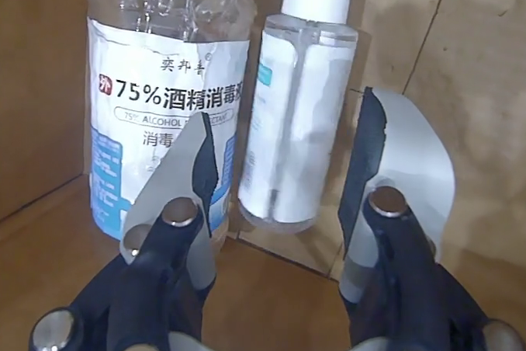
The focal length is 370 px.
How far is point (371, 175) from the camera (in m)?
0.085
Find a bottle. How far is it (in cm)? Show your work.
Pixel: (171, 17)
Edges: (89, 34), (247, 51)
Apparent span = sqrt((247 - 89)^2 + (51 - 34)^2) = 159 px
Real span: about 5.9 cm
Distance = focal length * real span / apparent span = 370 * 5.9 / 159 = 13.7 cm
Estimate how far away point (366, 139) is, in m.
0.095
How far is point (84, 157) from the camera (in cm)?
24.0
